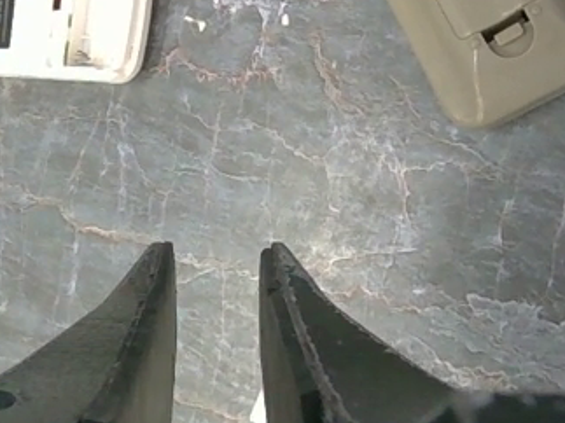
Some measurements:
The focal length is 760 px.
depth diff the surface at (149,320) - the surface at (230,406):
-6.0 in
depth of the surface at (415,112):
9.1 in
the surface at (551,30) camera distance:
7.7 in
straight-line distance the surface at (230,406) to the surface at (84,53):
5.2 in
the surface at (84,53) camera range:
10.3 in
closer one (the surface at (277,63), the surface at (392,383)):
the surface at (392,383)
